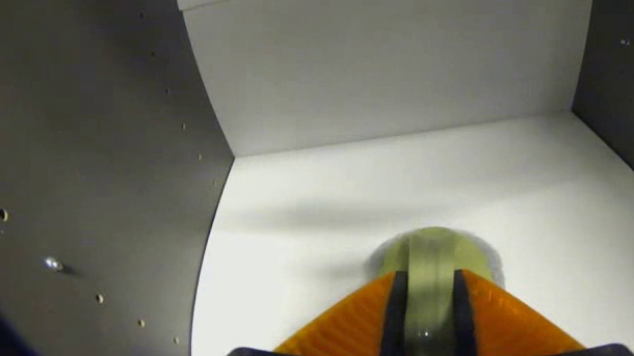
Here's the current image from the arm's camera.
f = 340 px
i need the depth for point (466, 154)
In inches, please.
10.5 in
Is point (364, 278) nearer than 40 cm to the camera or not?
yep
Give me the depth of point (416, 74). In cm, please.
25.7 cm
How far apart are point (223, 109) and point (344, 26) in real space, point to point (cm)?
13.5 cm
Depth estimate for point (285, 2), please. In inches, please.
8.7 in
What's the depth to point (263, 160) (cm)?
32.0 cm
